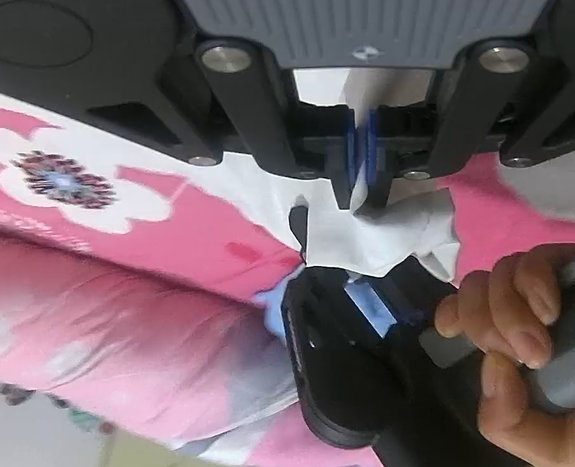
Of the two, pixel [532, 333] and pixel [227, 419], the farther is pixel [227, 419].
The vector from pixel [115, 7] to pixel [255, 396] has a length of 68.7 cm.
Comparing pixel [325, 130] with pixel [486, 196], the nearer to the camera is pixel [325, 130].
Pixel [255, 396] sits 68.4 cm from the camera.
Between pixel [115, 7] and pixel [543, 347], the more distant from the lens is pixel [543, 347].
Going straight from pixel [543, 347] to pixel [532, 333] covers 0.6 cm.
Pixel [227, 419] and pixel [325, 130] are 68.4 cm apart.
